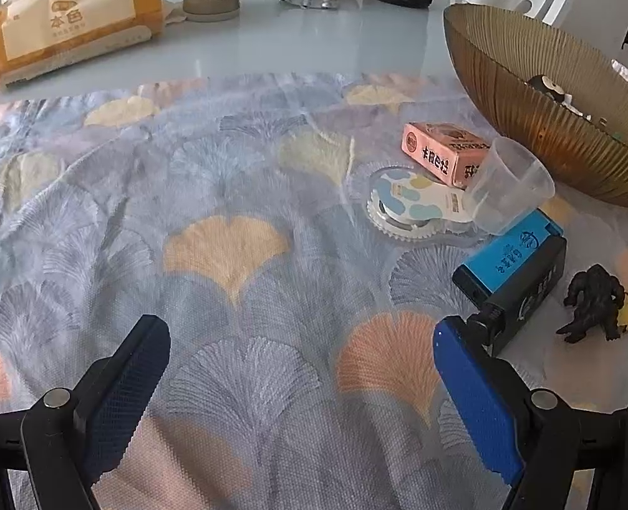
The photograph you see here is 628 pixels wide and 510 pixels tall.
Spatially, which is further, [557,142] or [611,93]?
[611,93]

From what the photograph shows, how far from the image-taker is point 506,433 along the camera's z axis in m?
0.068

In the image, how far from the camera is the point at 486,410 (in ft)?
0.261

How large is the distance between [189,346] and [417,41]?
1.342ft

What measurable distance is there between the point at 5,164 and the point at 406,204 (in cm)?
25.3

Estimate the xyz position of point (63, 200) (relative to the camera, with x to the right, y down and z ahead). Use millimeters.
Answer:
(-139, -27, 178)

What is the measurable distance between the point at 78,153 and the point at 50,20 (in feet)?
0.595

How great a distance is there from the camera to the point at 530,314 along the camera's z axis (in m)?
0.158

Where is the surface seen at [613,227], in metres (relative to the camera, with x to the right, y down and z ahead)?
(0.217, -0.013, 0.215)

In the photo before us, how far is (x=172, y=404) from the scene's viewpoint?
0.418 ft

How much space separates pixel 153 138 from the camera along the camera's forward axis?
21.7cm

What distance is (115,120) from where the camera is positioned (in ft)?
0.746

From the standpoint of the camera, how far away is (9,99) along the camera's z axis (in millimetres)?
242

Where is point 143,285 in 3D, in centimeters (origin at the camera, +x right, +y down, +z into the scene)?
(-7.4, 1.5, 15.6)

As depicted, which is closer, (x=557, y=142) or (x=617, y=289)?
(x=617, y=289)

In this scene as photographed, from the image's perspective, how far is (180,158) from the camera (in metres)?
0.209

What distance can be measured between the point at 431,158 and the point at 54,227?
211 millimetres

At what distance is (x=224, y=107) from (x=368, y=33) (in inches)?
9.35

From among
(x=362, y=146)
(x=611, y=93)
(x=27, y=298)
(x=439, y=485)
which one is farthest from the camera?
(x=611, y=93)

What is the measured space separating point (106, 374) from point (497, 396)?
0.299 ft

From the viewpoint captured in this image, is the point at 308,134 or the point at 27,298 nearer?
the point at 27,298

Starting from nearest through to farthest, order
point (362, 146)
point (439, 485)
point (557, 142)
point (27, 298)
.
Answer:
point (439, 485) → point (27, 298) → point (557, 142) → point (362, 146)

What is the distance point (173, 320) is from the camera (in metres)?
0.149
